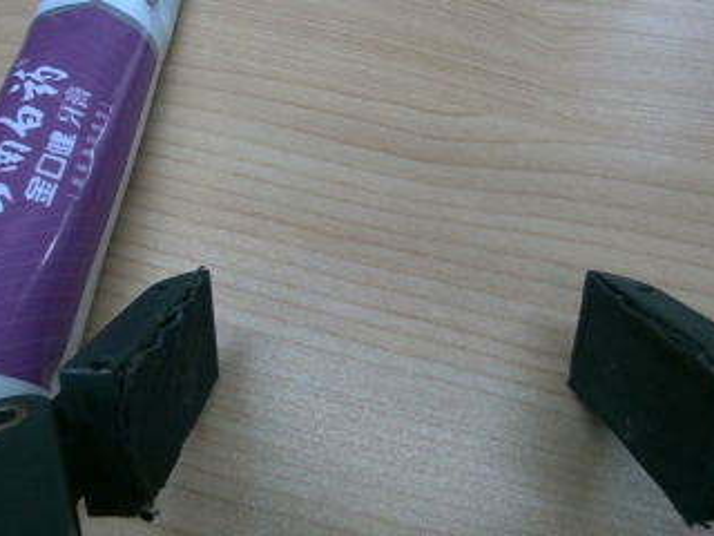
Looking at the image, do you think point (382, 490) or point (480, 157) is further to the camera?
point (480, 157)

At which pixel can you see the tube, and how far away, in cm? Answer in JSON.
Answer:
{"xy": [25, 202], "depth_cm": 9.7}

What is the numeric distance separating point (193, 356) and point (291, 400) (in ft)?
0.11

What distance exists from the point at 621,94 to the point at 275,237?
114 millimetres

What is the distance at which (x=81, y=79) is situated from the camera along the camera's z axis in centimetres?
11.9

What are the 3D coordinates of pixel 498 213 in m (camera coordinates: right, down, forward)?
(0.037, -0.014, 0.128)

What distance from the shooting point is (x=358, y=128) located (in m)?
0.14

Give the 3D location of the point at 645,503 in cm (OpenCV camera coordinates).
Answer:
(5.8, 4.7, 9.6)

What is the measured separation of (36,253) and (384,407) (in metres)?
0.08

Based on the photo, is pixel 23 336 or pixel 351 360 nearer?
pixel 23 336

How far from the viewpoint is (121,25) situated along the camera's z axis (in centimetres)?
13.5

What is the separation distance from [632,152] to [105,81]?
14.4cm

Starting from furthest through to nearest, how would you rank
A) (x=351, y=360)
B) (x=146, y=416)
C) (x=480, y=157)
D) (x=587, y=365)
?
1. (x=480, y=157)
2. (x=351, y=360)
3. (x=587, y=365)
4. (x=146, y=416)

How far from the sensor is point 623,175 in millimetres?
135

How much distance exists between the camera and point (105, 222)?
4.31 inches

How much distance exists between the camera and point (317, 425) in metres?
0.10

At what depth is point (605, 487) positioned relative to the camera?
0.10 m

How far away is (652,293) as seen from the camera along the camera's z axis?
7.9 centimetres
